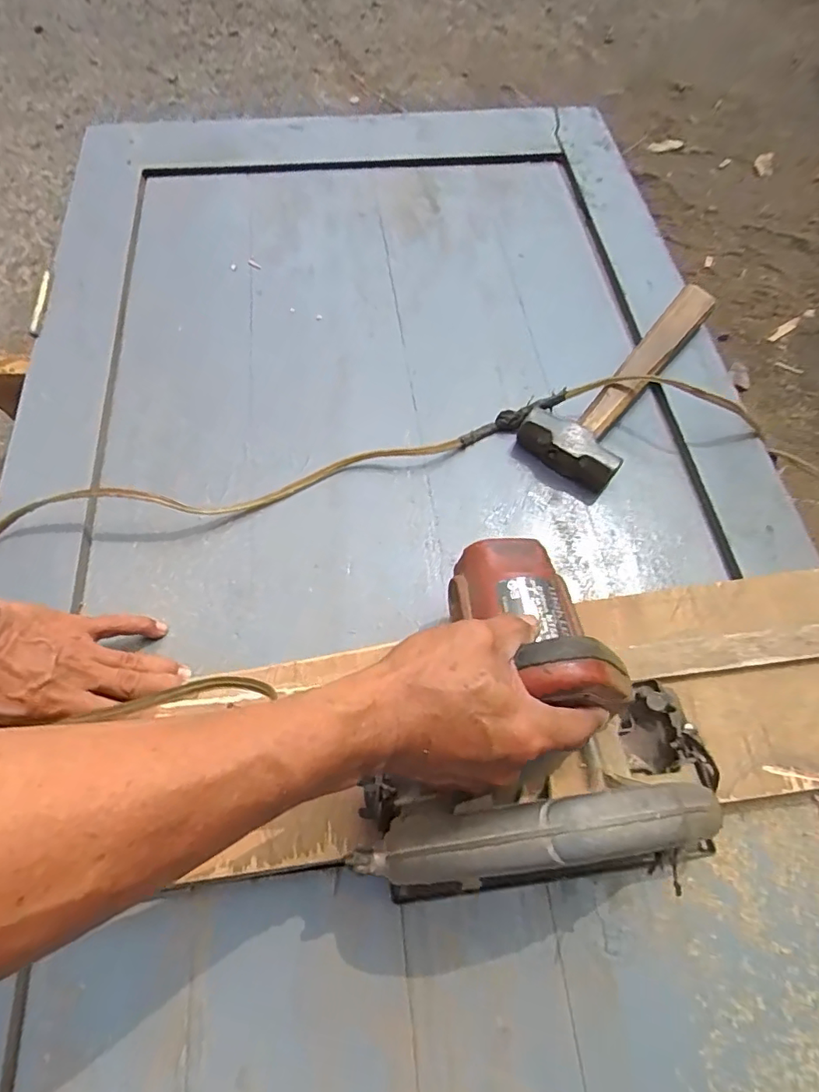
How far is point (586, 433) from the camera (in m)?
0.570
